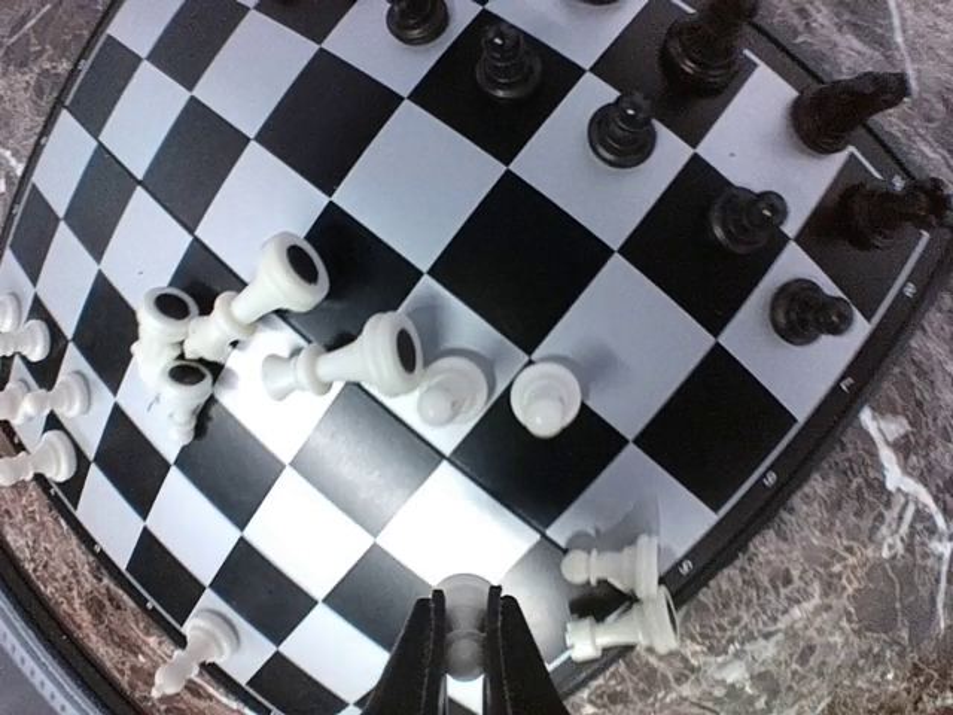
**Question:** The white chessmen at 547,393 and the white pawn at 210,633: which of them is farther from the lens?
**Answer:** The white pawn is the farther one.

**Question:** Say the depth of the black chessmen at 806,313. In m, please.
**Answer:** Estimated at 0.095 m.

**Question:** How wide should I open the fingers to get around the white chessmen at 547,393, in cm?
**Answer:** It measures about 1.6 cm.

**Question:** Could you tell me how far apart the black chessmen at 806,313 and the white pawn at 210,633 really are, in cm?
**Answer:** I get 19.7 cm.

